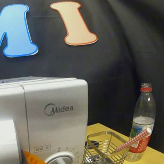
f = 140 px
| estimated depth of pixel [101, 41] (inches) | 26.5 |
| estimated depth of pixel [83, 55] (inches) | 24.8 |
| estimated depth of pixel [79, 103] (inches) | 6.0 |
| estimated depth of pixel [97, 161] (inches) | 10.7 |
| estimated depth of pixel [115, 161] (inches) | 10.6 |
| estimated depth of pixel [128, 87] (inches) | 27.5 |
